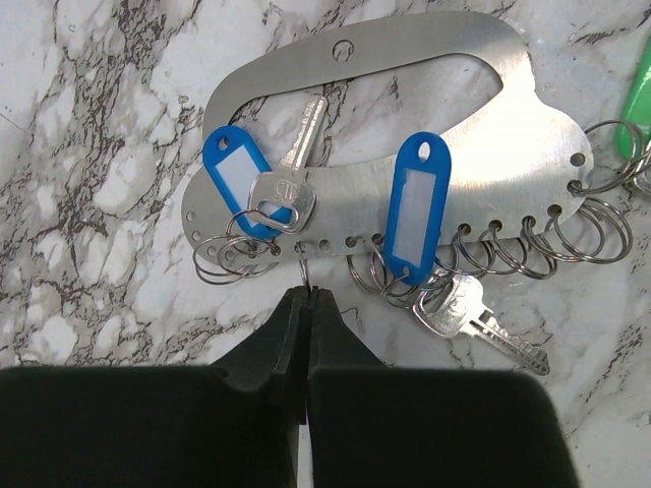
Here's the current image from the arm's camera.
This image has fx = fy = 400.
The length of the blue-tagged key at <423, 163> is about 5 centimeters.
The distance of the blue-tagged key at <423, 163> from the green-tagged key at <636, 112> is about 7 centimeters.
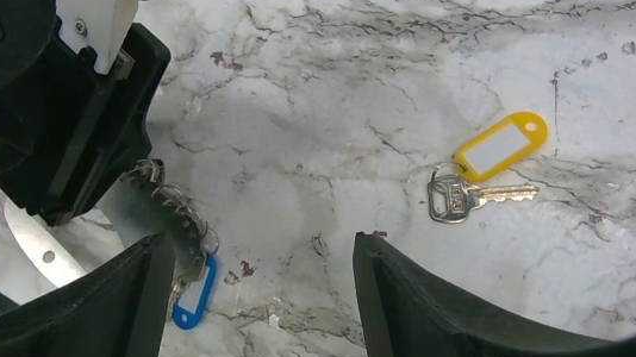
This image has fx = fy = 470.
The length of the yellow key is about 5 centimeters.
The distance of the yellow key at <519, 133> from the blue tag at <186, 319> is about 21 centimeters.
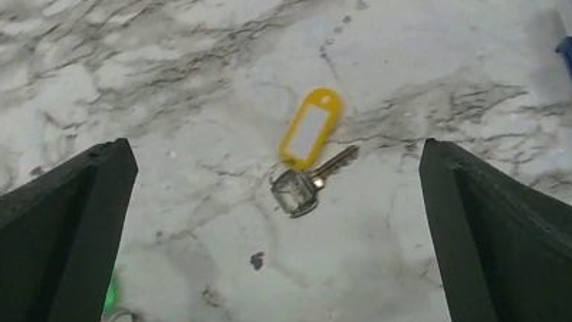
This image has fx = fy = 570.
The length of the yellow-tagged key is about 5 centimeters.
